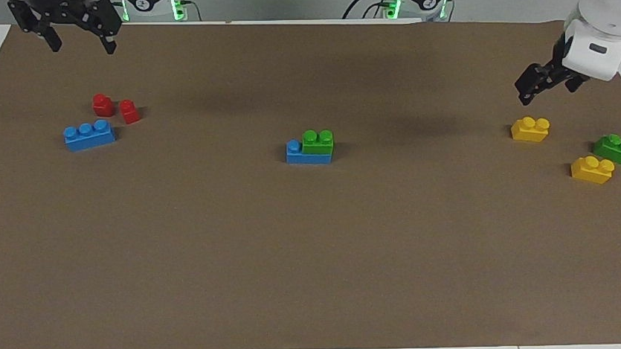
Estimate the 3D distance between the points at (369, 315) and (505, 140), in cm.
50.7
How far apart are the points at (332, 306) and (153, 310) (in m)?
0.322
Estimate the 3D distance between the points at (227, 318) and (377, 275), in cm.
28.6
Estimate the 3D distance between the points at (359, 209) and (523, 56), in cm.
62.6
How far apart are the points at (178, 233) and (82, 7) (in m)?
0.469
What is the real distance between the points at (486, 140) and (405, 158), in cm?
19.2
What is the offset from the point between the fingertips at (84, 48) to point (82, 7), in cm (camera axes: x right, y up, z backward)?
3.6, 4.6, 8.4
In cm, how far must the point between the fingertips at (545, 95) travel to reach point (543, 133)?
23.5
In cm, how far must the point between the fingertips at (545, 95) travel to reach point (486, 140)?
23.7
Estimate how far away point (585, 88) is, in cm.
113.5
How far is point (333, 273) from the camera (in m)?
0.862
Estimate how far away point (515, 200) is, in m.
0.949
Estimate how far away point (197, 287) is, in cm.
84.0
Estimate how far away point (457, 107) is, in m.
1.082
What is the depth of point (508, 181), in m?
0.974
